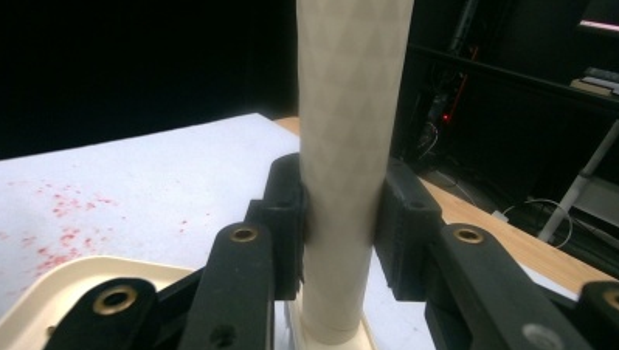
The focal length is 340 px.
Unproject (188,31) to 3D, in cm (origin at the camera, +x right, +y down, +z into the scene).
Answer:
(-36.4, -43.2, 100.7)

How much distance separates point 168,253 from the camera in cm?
28.0

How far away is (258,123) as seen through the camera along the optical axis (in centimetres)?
54.0

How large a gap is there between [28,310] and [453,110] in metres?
1.921

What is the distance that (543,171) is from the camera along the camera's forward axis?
4.747 feet

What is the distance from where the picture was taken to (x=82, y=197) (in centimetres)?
32.7

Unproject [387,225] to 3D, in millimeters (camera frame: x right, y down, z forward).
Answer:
(20, 13, 86)

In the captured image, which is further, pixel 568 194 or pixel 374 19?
pixel 568 194

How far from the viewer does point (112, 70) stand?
882 mm

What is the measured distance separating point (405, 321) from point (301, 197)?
21.5 centimetres

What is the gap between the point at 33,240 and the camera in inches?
10.70

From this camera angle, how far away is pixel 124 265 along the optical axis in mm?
254

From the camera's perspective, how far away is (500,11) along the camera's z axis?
63.09 inches

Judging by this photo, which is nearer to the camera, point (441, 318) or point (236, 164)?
point (441, 318)

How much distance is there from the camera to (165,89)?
1025mm

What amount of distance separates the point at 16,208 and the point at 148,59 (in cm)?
76.3

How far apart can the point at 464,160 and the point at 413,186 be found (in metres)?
1.916

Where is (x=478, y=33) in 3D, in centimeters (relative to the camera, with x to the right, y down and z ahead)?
(84.9, -71.3, 167.8)

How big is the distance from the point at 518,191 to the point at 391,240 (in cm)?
176.1

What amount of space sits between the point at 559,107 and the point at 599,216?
452mm

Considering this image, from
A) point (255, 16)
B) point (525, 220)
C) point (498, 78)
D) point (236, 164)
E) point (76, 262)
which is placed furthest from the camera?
point (525, 220)

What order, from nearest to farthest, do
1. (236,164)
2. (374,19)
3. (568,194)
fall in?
(374,19)
(236,164)
(568,194)

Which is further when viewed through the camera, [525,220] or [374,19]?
[525,220]
